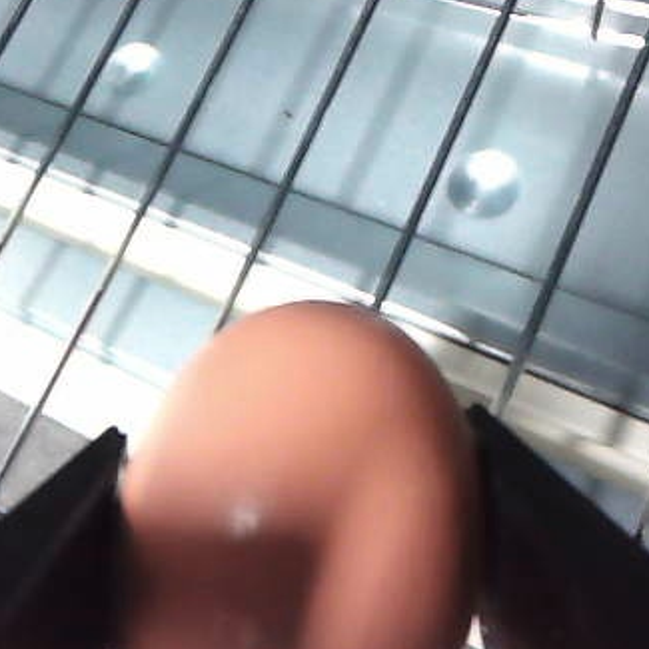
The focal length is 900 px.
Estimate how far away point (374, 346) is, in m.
0.10
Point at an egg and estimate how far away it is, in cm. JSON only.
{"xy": [298, 494], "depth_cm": 8.6}
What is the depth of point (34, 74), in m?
0.25
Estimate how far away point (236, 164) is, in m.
0.22
